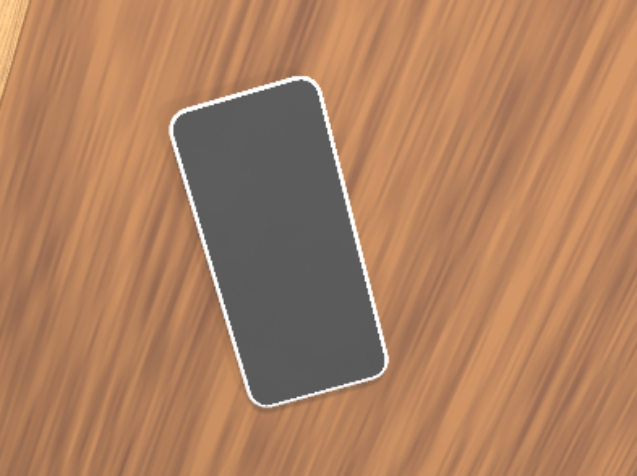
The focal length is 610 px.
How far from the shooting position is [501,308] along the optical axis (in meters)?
0.339

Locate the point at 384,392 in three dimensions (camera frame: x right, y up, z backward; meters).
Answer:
(0.036, -0.086, -0.336)

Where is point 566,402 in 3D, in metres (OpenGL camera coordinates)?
(0.137, -0.092, -0.348)

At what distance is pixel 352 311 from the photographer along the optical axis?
32.1cm

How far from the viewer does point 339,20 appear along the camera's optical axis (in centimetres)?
31.5

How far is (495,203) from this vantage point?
0.332 meters

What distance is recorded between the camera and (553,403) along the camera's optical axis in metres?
0.347

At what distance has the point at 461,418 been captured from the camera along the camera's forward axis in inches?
13.48

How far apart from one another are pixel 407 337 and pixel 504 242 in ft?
0.234

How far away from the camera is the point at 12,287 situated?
30.8 cm

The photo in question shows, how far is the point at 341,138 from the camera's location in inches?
12.60

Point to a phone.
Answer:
(281,240)
